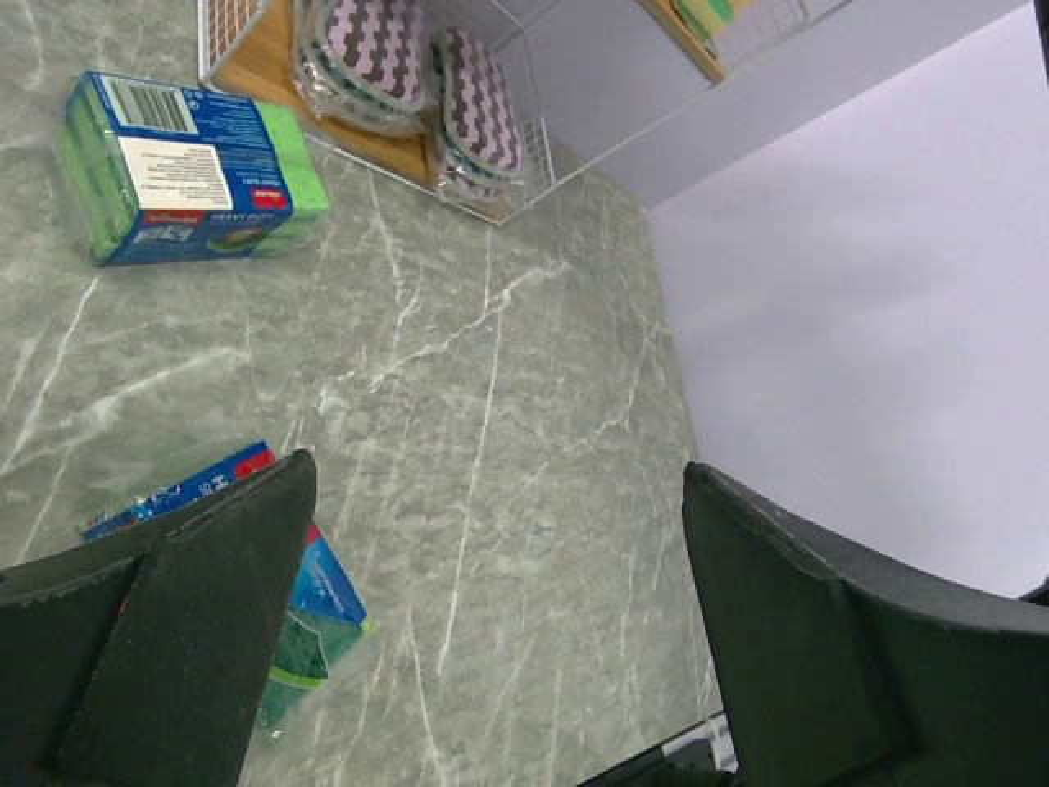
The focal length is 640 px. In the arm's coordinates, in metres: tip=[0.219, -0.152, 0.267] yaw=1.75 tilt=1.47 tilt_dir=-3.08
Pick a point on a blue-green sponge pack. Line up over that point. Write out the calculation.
Blue-green sponge pack: pixel (181, 172)
Going straight down, the gripper lands at: (85, 613)
Offset right in the picture ≈ -0.046 m (measured in the arm's xy plane; from this camera angle, the point appears right of the landing spot)
Offset up in the picture ≈ 0.201 m
Picture right, in the arm's axes = (cos(yaw), sin(yaw)) = (cos(1.75), sin(1.75)) = (-0.178, 0.984)
Picture up, in the arm's axes = (-sin(yaw), cos(yaw)) = (-0.984, -0.178)
Move = offset right × picture right + offset up × picture up = -0.046 × (-0.178, 0.984) + 0.201 × (-0.984, -0.178) = (-0.190, -0.081) m
New position = tip + move = (0.219, -0.152) + (-0.190, -0.081) = (0.029, -0.233) m
Distance to move = √((-0.190)² + (-0.081)²) = 0.207 m
Lined up to begin with (within 0.02 m)? 0.207 ≥ 0.02, so no
